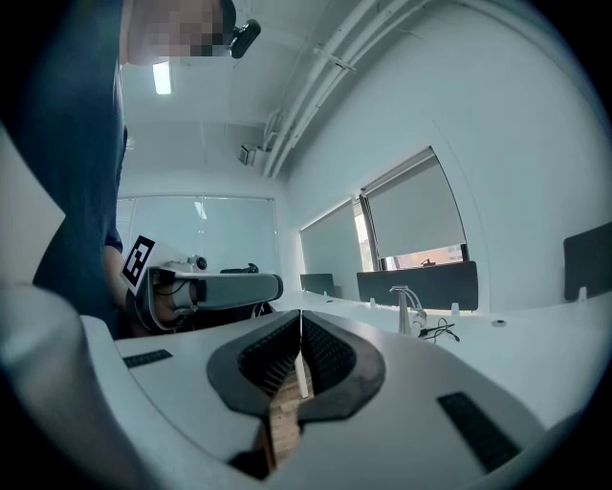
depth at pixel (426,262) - 1.1 meters
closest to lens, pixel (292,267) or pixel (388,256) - Pixel (388,256)
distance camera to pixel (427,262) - 1.1 meters
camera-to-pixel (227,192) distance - 2.2 meters
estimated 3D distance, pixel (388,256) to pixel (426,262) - 0.4 meters
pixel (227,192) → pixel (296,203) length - 1.2 meters
